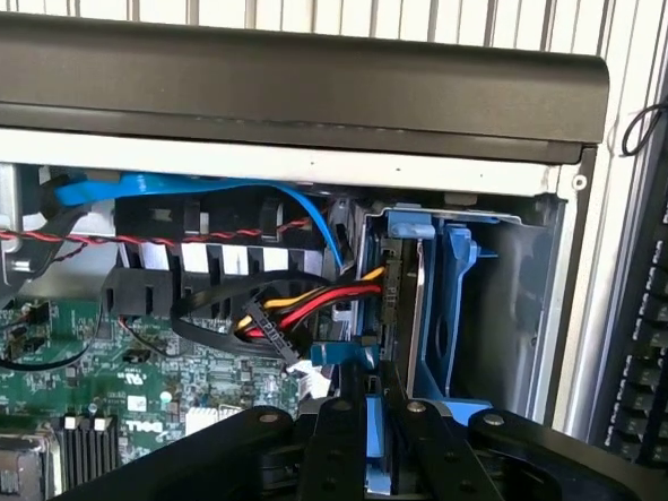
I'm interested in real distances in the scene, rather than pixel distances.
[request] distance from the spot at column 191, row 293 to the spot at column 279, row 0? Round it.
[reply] 8 inches.
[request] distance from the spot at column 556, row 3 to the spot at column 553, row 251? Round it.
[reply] 9 inches.
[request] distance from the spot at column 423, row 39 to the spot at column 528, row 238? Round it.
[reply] 7 inches.
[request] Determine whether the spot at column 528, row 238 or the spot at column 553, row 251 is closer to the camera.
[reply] The spot at column 553, row 251.
